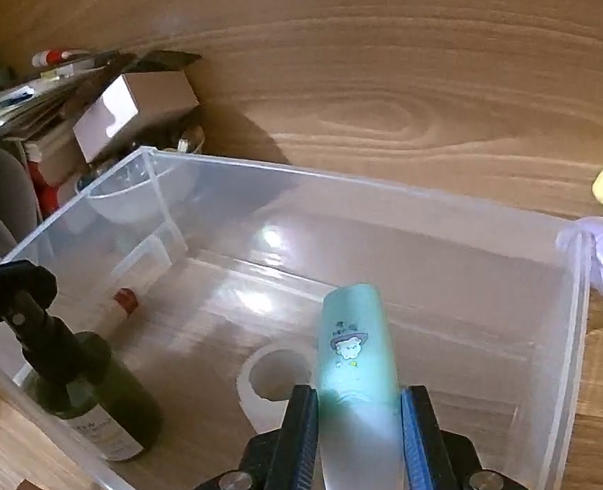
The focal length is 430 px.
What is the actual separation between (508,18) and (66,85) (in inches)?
11.61

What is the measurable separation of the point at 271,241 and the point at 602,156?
0.21 meters

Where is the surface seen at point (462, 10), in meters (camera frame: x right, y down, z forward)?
(0.088, -0.140, 0.216)

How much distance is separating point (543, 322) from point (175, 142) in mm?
269

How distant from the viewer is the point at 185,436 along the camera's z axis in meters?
0.18

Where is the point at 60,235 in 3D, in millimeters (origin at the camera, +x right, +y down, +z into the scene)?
(-136, -8, 219)

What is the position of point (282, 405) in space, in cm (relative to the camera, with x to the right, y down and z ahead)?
(-0.8, 6.1, 15.8)

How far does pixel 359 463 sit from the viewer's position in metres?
0.10

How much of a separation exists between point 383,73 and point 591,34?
0.437 feet

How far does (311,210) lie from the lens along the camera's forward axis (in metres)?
0.22

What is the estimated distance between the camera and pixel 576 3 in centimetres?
18.1

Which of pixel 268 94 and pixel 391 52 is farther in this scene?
pixel 268 94

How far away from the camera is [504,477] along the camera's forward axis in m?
0.07

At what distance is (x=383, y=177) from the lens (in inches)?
12.11

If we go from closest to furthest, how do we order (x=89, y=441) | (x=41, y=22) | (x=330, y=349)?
1. (x=330, y=349)
2. (x=89, y=441)
3. (x=41, y=22)

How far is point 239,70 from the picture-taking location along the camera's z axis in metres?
0.30

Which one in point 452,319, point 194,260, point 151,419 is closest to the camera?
point 151,419

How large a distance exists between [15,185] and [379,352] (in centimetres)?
31.4

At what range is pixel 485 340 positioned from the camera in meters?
0.20

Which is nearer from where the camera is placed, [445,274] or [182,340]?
[445,274]

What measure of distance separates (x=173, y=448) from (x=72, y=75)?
262 mm

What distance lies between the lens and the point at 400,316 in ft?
0.72
